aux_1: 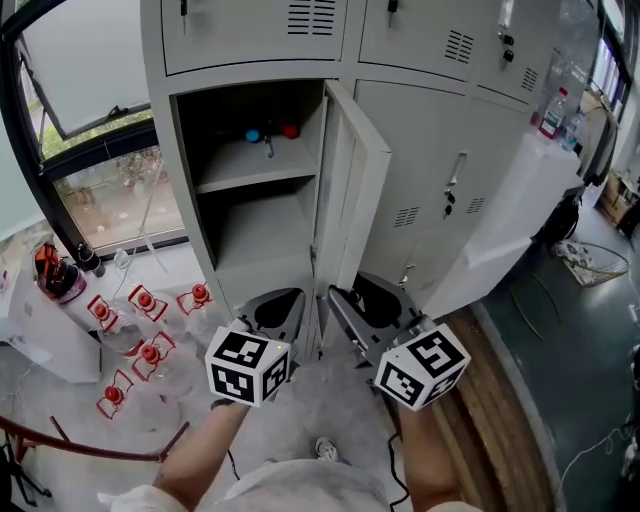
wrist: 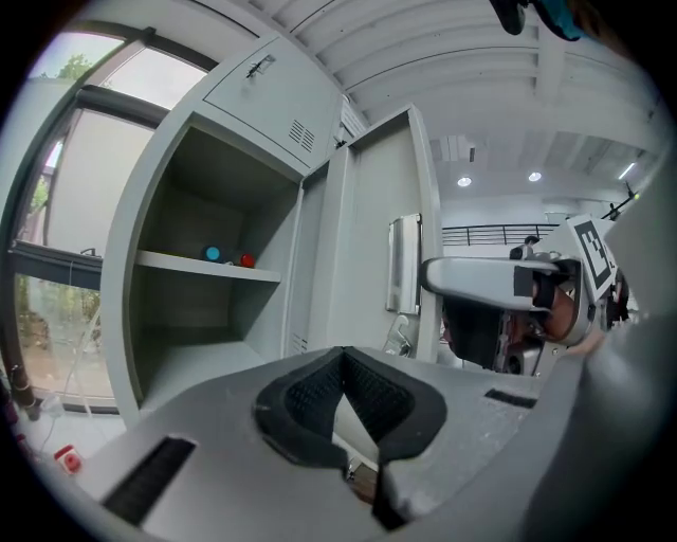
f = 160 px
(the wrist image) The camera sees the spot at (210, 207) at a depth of forty-five centimetres.
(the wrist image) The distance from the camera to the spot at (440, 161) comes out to three hundred eighty-three centimetres.
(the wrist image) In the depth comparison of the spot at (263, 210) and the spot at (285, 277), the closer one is the spot at (285, 277).
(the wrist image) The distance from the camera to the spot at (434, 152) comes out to three hundred fifty-one centimetres.
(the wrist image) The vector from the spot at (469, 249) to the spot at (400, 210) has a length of six hundred eighteen centimetres.
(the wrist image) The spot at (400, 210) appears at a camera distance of sixteen centimetres.
